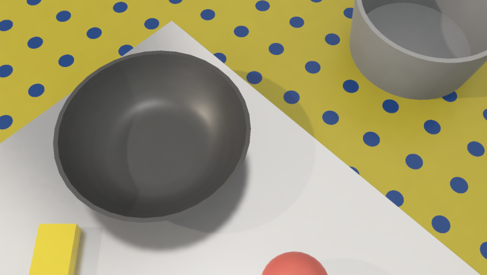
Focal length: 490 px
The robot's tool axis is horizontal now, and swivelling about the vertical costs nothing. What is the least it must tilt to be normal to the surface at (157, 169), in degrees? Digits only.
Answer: 90
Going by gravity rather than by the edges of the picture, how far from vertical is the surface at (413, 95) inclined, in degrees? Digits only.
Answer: 7
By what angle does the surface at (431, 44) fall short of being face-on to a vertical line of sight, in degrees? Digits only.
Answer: 0
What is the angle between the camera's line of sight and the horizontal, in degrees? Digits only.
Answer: 62
